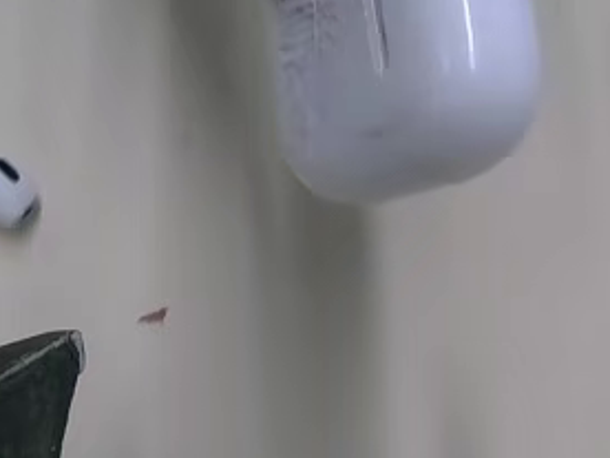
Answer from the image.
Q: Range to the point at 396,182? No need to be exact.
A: approx. 0.11 metres
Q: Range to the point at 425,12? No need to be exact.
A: approx. 0.10 metres
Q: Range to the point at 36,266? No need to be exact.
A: approx. 0.19 metres
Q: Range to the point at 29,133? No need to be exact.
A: approx. 0.20 metres
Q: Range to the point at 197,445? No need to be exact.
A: approx. 0.19 metres
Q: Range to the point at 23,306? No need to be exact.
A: approx. 0.19 metres
